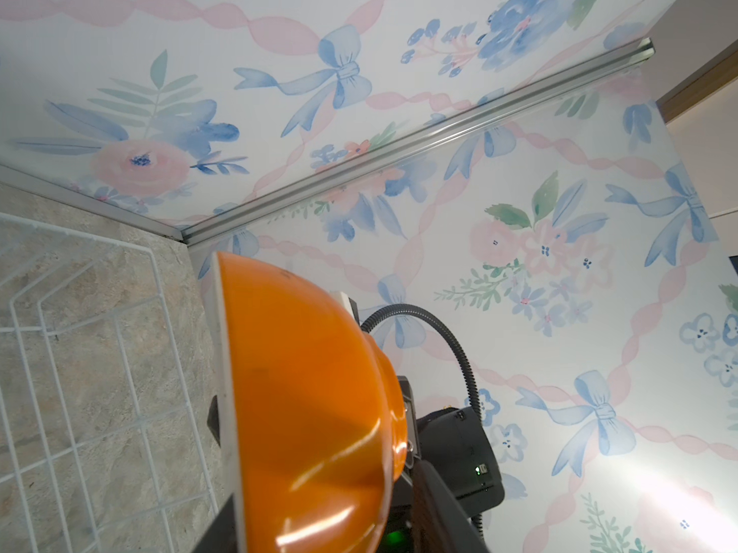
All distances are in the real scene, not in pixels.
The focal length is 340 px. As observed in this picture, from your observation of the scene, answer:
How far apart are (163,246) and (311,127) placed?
1.064 ft

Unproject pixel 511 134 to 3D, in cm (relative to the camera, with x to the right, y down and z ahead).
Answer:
(27.9, -26.3, 70.7)

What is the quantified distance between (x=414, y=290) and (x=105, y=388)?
521 mm

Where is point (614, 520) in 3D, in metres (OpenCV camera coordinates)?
(0.435, 0.408, 0.630)

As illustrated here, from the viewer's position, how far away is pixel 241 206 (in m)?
0.696

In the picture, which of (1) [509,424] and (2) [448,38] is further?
(1) [509,424]

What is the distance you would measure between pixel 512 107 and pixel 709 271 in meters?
0.444

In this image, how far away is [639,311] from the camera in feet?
2.151

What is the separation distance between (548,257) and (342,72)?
0.490 metres

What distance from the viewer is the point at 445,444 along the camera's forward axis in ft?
0.864

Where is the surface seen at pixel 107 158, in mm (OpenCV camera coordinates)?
(-341, -143, 419)

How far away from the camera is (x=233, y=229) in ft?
2.336

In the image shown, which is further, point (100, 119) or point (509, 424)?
point (509, 424)

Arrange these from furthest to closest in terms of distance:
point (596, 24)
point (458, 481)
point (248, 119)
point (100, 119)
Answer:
point (596, 24) → point (248, 119) → point (100, 119) → point (458, 481)

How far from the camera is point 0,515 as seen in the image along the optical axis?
0.784ft

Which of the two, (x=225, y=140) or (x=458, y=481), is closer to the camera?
(x=458, y=481)

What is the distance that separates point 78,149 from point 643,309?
0.908 meters

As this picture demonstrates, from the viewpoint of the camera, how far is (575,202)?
2.251ft

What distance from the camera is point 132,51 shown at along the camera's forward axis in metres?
0.308

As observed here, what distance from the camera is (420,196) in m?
0.708

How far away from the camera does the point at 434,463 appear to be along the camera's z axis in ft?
0.849

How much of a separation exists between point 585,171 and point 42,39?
0.803 m

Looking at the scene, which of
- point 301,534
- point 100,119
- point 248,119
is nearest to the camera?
point 301,534
